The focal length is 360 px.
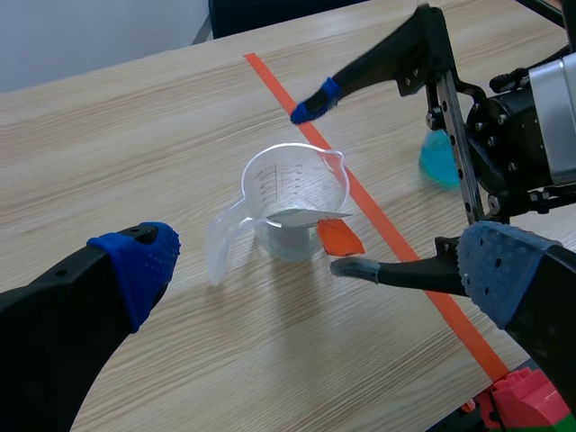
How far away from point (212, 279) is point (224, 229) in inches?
2.64

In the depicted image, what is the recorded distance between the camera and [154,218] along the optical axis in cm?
38.9

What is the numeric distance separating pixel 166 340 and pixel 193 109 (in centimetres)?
31.3

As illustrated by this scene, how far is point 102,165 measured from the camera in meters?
0.429

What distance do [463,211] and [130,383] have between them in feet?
1.252

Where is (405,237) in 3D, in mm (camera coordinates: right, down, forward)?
(124, 15, 382)

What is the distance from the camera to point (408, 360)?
0.313m

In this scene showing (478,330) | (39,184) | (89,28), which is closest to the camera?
(478,330)

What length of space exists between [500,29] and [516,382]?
603 millimetres

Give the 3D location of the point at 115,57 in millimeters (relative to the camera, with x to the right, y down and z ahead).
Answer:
(-542, -514, 1082)

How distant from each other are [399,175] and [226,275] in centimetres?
23.6

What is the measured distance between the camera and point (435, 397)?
29.7 centimetres

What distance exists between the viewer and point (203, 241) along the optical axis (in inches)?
14.72

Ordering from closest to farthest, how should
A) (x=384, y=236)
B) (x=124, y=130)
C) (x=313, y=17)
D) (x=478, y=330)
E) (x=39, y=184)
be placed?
(x=478, y=330)
(x=384, y=236)
(x=39, y=184)
(x=124, y=130)
(x=313, y=17)

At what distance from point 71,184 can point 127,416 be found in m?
0.270

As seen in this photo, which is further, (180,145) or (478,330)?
(180,145)

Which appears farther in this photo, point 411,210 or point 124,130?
point 124,130

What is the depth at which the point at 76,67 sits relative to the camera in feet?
3.092

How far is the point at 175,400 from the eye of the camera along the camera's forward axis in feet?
0.959

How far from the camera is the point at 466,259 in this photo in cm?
10.6

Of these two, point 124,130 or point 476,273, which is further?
point 124,130

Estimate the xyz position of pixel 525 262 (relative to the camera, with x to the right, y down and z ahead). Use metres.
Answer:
(0.055, 0.009, 0.082)

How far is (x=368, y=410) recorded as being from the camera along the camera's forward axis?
291mm
